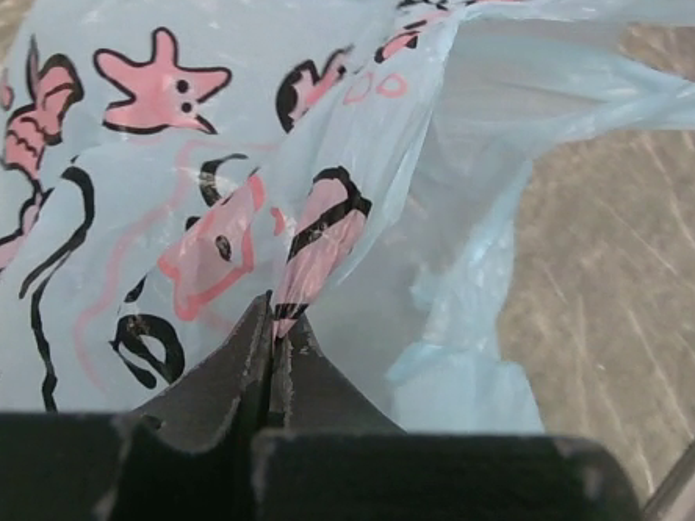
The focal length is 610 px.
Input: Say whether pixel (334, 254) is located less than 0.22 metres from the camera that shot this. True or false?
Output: true
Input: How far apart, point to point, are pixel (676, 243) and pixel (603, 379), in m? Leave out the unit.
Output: 0.145
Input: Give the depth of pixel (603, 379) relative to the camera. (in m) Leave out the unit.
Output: 0.420
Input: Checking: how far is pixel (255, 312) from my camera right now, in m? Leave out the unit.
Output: 0.132
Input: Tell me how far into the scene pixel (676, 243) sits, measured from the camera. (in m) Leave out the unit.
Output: 0.491
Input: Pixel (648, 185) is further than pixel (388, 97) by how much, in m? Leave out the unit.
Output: 0.369
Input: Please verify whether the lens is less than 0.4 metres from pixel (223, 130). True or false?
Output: true
